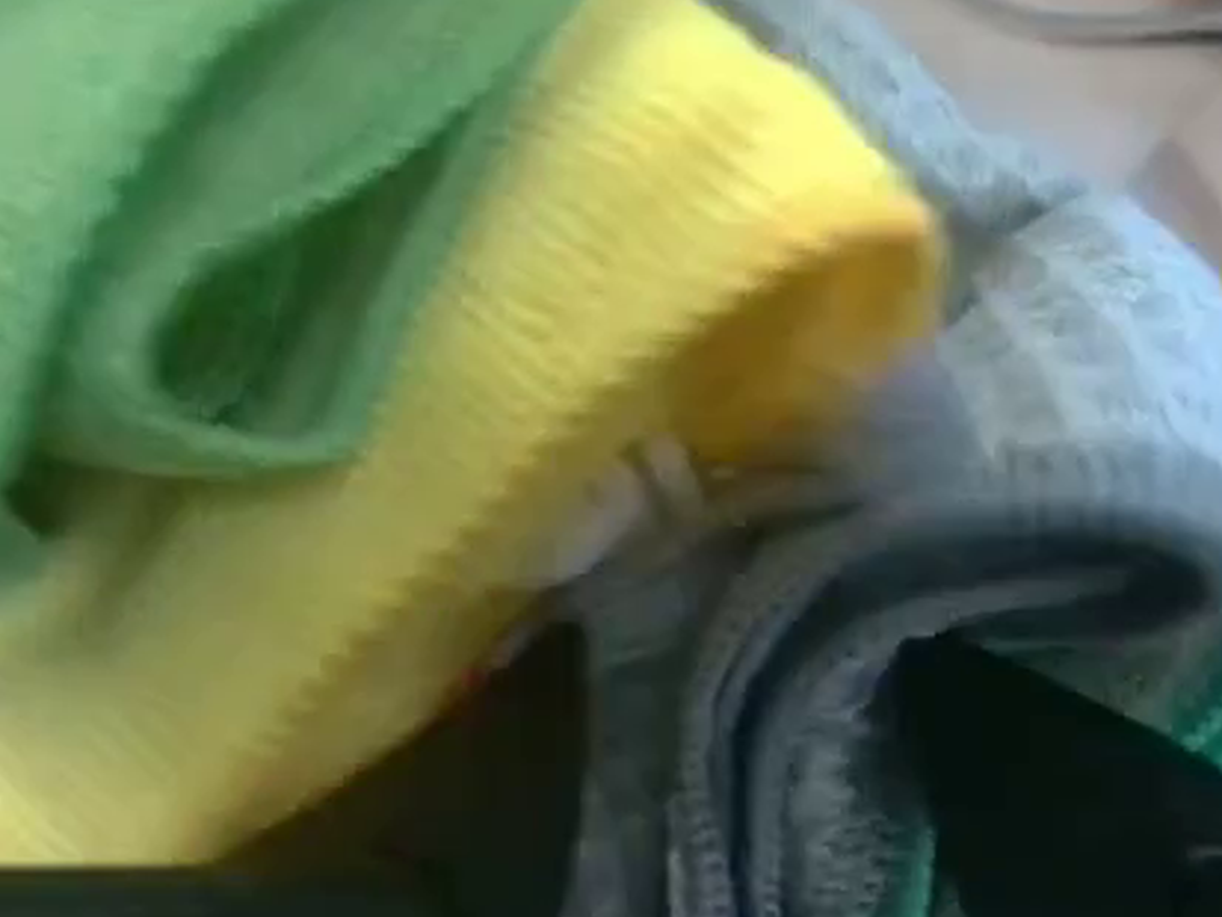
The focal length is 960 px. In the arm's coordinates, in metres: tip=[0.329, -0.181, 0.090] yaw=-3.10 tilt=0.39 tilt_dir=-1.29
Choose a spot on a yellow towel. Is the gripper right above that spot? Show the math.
Yellow towel: at (247, 625)
Spot straight below the gripper: (747, 658)
Offset right in the image ~ -0.043 m
Offset up in the image ~ 0.007 m
Image right, in the arm's axes = (cos(yaw), sin(yaw)) = (cos(-3.10), sin(-3.10)) = (-0.999, -0.042)
Image up, in the arm's axes = (-sin(yaw), cos(yaw)) = (0.042, -0.999)
Move = offset right * image right + offset up * image up = -0.043 * (-0.999, -0.042) + 0.007 * (0.042, -0.999) = (0.043, -0.005) m
New position = tip + move = (0.329, -0.181) + (0.043, -0.005) = (0.372, -0.186) m
Distance to move = sqrt(0.043**2 + (-0.005)**2) = 0.043 m
Lined up (within 0.02 m)? 0.043 >= 0.02, so no
